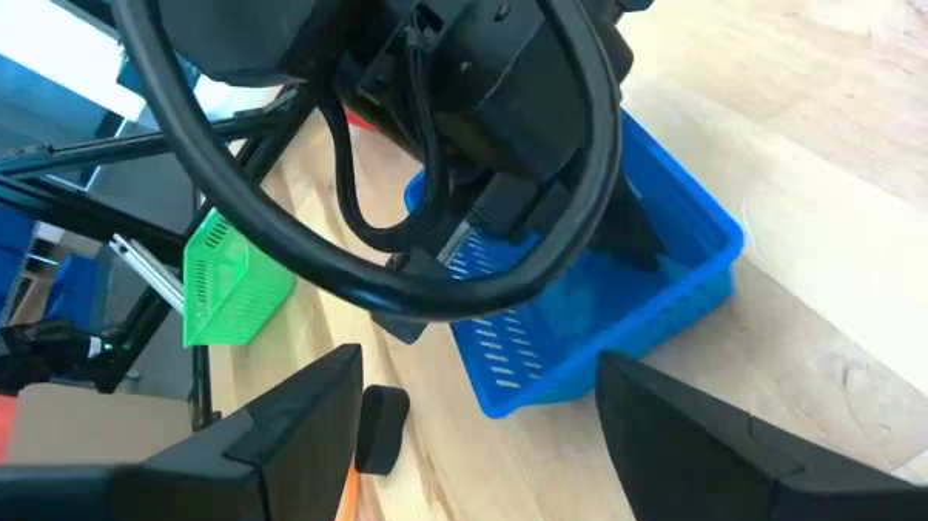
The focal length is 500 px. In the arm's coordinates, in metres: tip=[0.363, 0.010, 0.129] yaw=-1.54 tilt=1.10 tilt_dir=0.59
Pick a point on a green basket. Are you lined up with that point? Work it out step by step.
Green basket: at (238, 284)
Going straight down, the gripper lands at: (713, 446)
Offset right in the picture ≈ -0.320 m
Offset up in the picture ≈ 0.164 m
Picture right, in the arm's axes = (cos(yaw), sin(yaw)) = (cos(-1.54), sin(-1.54)) = (0.031, -1.000)
Picture up, in the arm's axes = (-sin(yaw), cos(yaw)) = (1.000, 0.031)
Move = offset right × picture right + offset up × picture up = -0.320 × (0.031, -1.000) + 0.164 × (1.000, 0.031) = (0.154, 0.325) m
Target = tip + move = (0.363, 0.010) + (0.154, 0.325) = (0.517, 0.335) m
Distance to move = √(0.154² + 0.325²) = 0.360 m
Lined up (within 0.02 m)? 0.360 ≥ 0.02, so no
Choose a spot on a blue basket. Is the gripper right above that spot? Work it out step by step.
Blue basket: at (611, 307)
Going straight down, the gripper lands at: (713, 446)
Offset right in the picture ≈ -0.028 m
Offset up in the picture ≈ 0.067 m
Picture right, in the arm's axes = (cos(yaw), sin(yaw)) = (cos(-1.54), sin(-1.54)) = (0.031, -1.000)
Picture up, in the arm's axes = (-sin(yaw), cos(yaw)) = (1.000, 0.031)
Move = offset right × picture right + offset up × picture up = -0.028 × (0.031, -1.000) + 0.067 × (1.000, 0.031) = (0.066, 0.030) m
Target = tip + move = (0.363, 0.010) + (0.066, 0.030) = (0.429, 0.040) m
Distance to move = √(0.066² + 0.030²) = 0.072 m
Lined up (within 0.02 m)? 0.072 ≥ 0.02, so no
